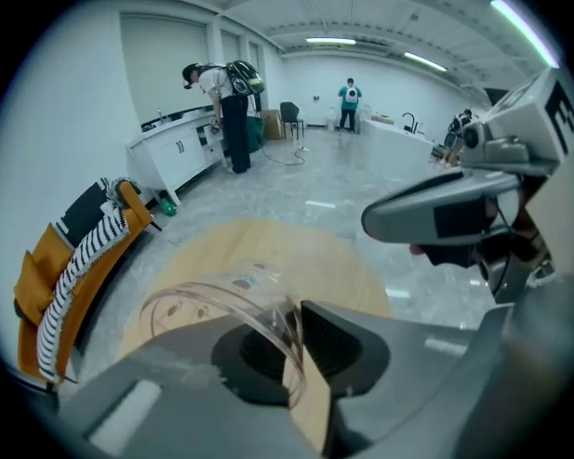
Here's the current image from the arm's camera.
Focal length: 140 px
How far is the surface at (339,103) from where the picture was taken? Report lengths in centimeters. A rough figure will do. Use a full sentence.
The distance between the lens and the surface at (339,103) is 316 cm.
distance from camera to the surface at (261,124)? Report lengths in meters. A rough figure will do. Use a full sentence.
Looking through the camera, the surface at (261,124) is about 2.12 m away.
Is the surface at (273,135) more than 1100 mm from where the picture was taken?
Yes.
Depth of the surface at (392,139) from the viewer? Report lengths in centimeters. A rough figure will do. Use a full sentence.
The surface at (392,139) is at a depth of 115 cm.
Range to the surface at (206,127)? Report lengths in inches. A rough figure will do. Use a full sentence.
From the viewpoint of this photo, the surface at (206,127) is 51 in away.
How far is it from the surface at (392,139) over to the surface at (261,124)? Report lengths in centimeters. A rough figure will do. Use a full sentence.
The distance of the surface at (392,139) from the surface at (261,124) is about 205 cm.
